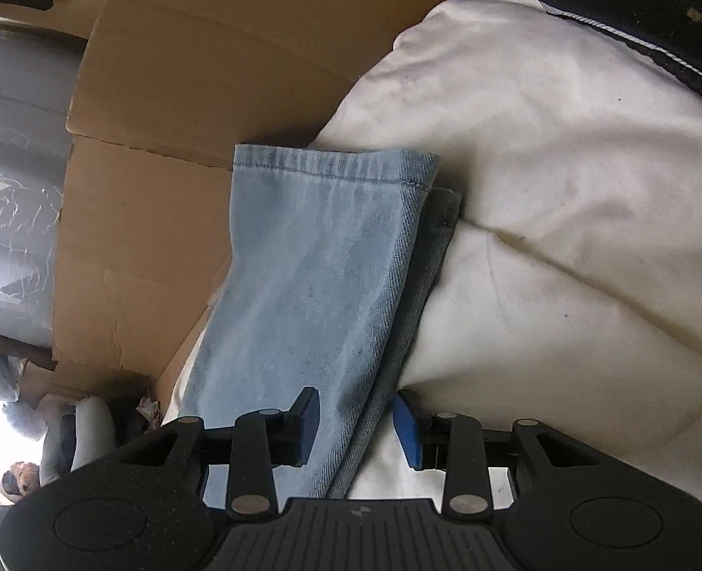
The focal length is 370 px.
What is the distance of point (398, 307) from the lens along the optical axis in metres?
0.155

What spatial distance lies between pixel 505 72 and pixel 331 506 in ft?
0.685

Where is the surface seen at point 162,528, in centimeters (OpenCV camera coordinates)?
(-3.1, 3.8, 4.4)

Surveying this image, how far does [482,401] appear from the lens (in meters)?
0.135

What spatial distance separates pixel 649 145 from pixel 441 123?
11.8 centimetres

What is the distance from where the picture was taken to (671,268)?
91mm

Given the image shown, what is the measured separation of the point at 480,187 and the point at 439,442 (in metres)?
0.122

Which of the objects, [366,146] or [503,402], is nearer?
[503,402]

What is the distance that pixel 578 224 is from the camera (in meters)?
0.123

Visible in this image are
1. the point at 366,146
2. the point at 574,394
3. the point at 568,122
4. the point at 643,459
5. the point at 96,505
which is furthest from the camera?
the point at 366,146

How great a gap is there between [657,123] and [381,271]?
5.30 inches

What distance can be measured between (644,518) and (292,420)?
9.1 cm

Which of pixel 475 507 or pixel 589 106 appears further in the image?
pixel 589 106

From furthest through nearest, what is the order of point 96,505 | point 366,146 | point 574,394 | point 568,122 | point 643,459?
point 366,146
point 568,122
point 574,394
point 643,459
point 96,505

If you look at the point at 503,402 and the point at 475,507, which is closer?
the point at 475,507

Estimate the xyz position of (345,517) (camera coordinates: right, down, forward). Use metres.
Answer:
(-0.001, 0.037, 0.051)

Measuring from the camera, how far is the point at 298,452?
0.312 feet

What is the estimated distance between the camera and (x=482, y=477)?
0.204ft

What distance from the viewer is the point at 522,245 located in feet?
0.464

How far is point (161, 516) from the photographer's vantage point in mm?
47

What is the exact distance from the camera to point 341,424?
15.3 cm

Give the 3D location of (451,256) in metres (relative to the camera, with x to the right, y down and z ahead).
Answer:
(0.044, -0.013, 0.160)

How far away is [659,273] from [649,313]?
1.5 centimetres
